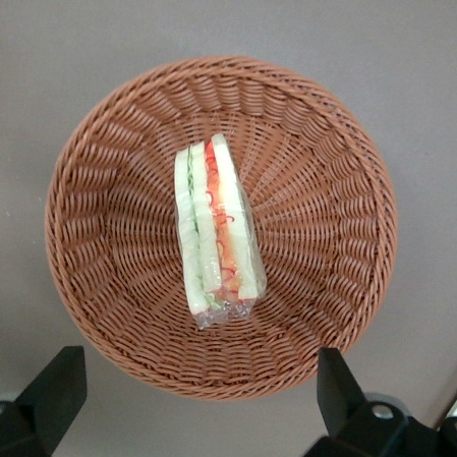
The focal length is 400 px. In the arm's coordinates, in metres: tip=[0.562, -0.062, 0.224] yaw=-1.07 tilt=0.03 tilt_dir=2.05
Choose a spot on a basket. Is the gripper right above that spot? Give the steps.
Basket: at (310, 170)
Going straight down, the gripper lands at: (218, 283)
Error right in the picture: about 0.078 m
Error up in the picture: about 0.070 m
Picture right, in the arm's axes = (cos(yaw), sin(yaw)) = (cos(-1.07), sin(-1.07)) = (0.480, -0.877)
Picture up, in the arm's axes = (-sin(yaw), cos(yaw)) = (0.877, 0.480)
Move = error right * picture right + error up * picture up = 0.078 * (0.480, -0.877) + 0.070 * (0.877, 0.480) = (0.099, -0.035) m
Target = tip + move = (0.562, -0.062) + (0.099, -0.035) = (0.661, -0.097) m
Length of the move = sqrt(0.099^2 + (-0.035)^2) = 0.105 m
Lined up (within 0.02 m)? 0.105 >= 0.02, so no
